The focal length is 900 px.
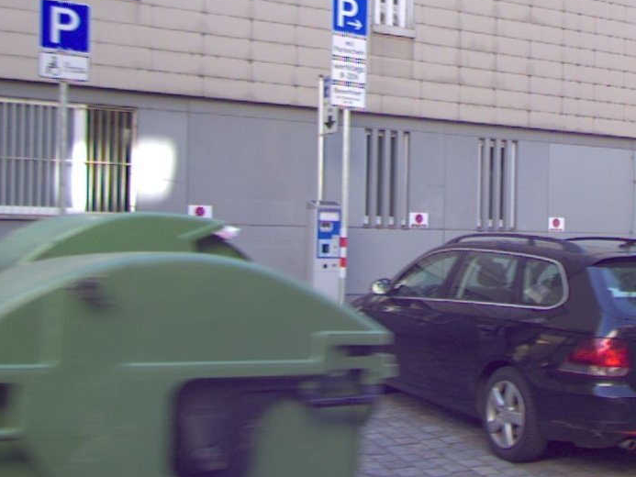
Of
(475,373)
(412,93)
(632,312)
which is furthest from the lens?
(412,93)

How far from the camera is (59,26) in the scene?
8323mm

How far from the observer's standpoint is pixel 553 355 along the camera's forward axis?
551 centimetres

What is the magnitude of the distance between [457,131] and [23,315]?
1188cm

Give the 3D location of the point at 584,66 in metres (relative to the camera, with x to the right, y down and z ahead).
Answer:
(4.30, -2.68, 14.13)

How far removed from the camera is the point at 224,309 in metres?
2.14

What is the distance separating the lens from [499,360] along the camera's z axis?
6.31 m

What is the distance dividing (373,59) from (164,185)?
3.36m

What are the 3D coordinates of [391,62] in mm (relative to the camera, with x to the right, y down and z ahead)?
(1079, -2415, 12943)

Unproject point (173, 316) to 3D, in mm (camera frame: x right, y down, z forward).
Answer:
(-309, 167, 2097)

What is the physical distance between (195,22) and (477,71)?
4.19 meters

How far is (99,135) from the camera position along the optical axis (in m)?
16.9

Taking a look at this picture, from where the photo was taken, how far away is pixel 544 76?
13.9 meters

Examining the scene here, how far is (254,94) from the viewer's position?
12252 mm

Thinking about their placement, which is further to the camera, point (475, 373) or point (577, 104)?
point (577, 104)

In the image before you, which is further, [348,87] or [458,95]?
[458,95]

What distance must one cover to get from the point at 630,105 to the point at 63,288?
1393cm

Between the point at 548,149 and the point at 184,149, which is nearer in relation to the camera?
the point at 184,149

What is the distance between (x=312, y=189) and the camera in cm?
1197

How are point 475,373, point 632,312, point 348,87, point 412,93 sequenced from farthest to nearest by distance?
point 412,93
point 348,87
point 475,373
point 632,312

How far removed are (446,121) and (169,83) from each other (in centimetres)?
403

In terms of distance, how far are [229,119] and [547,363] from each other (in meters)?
7.60

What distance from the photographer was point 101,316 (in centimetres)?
204
